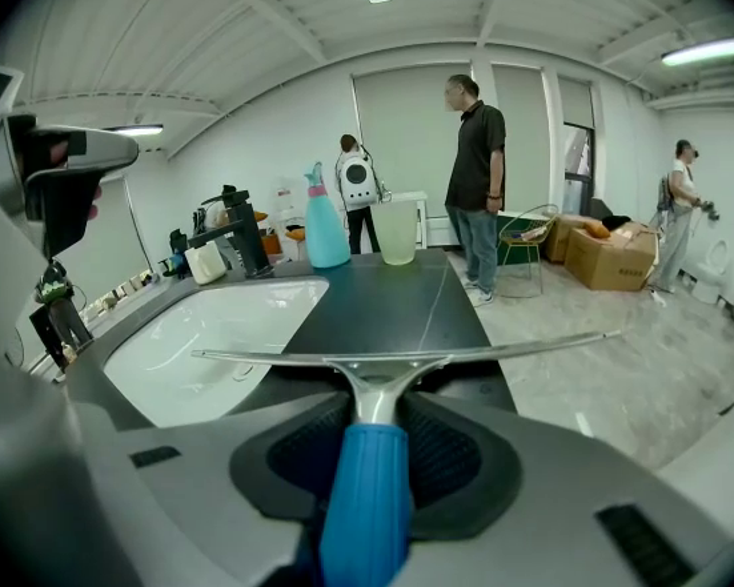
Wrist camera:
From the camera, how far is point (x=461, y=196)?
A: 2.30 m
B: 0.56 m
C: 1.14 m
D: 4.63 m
C
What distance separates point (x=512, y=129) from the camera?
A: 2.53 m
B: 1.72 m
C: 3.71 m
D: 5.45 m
B
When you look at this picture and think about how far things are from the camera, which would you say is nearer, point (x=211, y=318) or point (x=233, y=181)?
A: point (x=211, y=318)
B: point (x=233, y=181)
A
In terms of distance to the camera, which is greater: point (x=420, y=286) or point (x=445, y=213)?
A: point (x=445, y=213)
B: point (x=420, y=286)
A
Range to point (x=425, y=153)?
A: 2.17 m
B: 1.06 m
A
